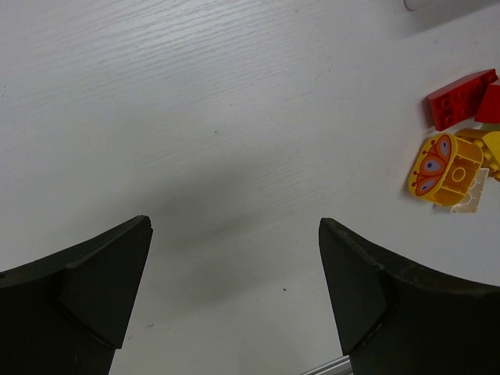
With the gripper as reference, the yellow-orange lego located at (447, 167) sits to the right.
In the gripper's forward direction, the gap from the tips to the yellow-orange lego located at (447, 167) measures 10 cm.
